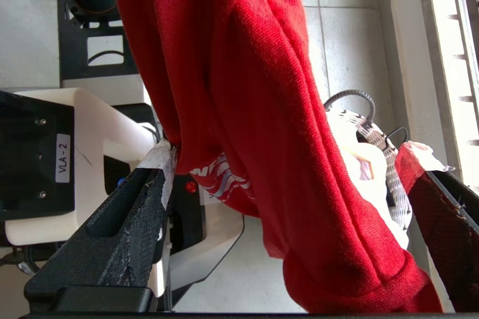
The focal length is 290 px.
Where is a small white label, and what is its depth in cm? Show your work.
Pixel: (63, 138)
Edge pixels: (62, 182), (63, 134)
Apparent size = sqrt((63 - 62)**2 + (182 - 134)**2) = 48 px
True size ~ 4.1 cm
Depth = focal length * true size / apparent size = 290 * 4.1 / 48 = 24.8 cm
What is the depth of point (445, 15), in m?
0.86
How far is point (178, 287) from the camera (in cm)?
68.0
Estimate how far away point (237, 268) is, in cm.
92.5
